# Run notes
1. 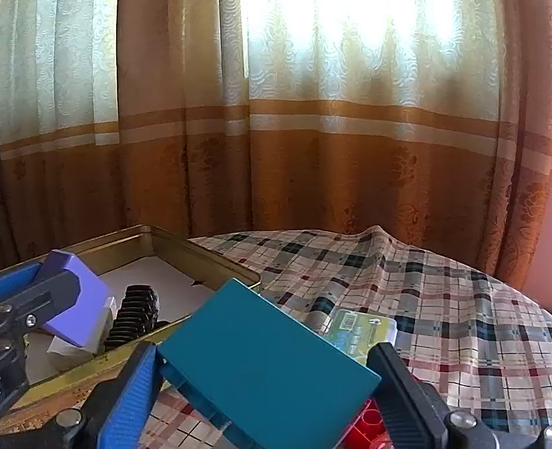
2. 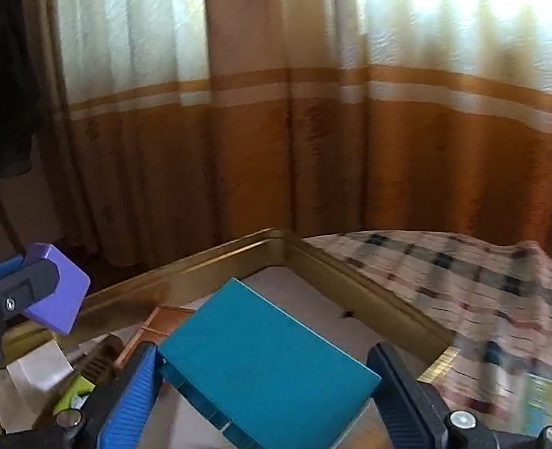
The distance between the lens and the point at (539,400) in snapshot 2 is 160 mm.
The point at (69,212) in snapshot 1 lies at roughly 1020 mm from the camera.
